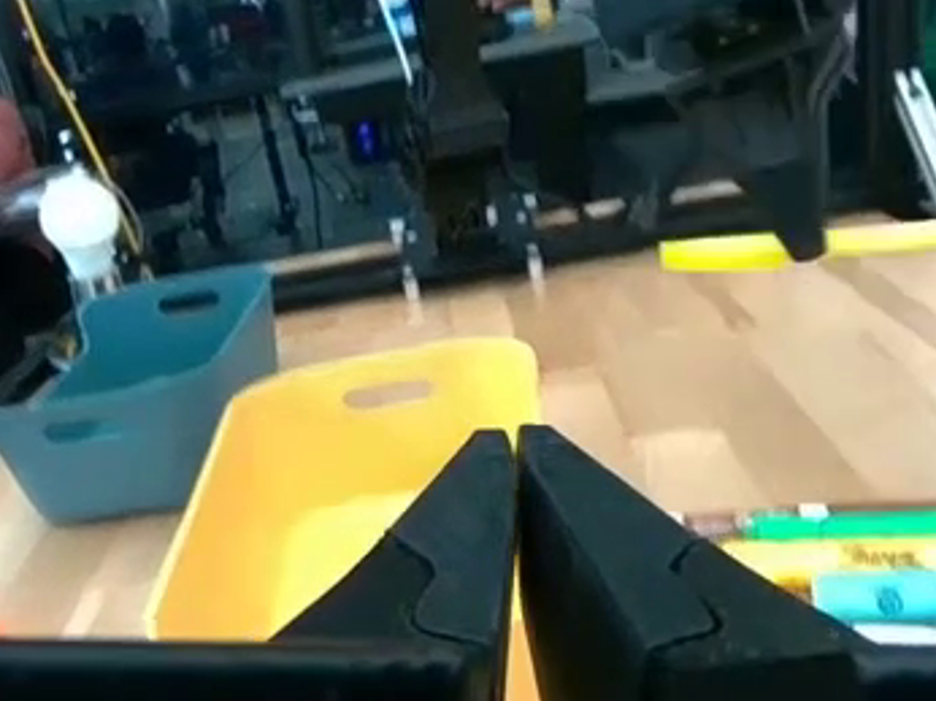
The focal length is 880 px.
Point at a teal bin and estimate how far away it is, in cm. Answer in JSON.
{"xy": [106, 442], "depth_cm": 46.2}
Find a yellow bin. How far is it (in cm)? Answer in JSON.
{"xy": [339, 431], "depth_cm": 43.9}
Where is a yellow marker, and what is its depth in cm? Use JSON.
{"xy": [737, 253], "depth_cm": 32.5}
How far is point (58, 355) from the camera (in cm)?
71.8
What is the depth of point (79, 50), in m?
3.410
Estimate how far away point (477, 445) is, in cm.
9.8
